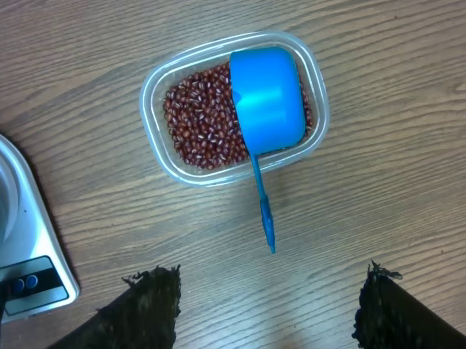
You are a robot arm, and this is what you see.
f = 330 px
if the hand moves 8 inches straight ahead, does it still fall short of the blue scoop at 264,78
no
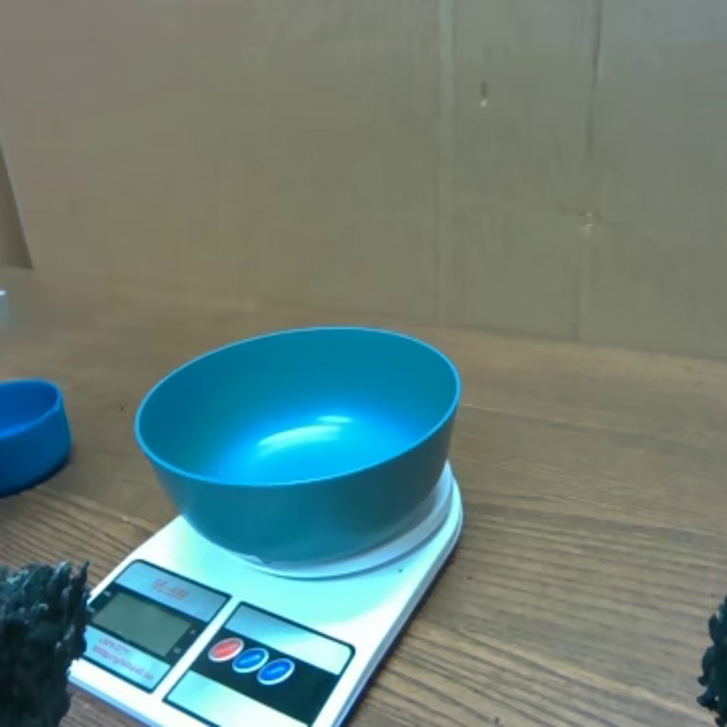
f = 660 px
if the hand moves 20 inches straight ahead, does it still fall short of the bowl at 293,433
no
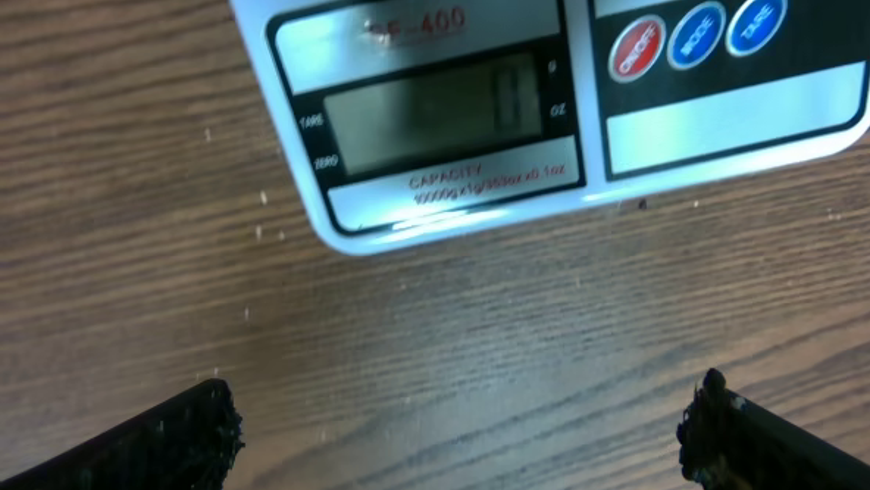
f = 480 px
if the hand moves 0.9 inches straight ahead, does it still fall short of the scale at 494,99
yes
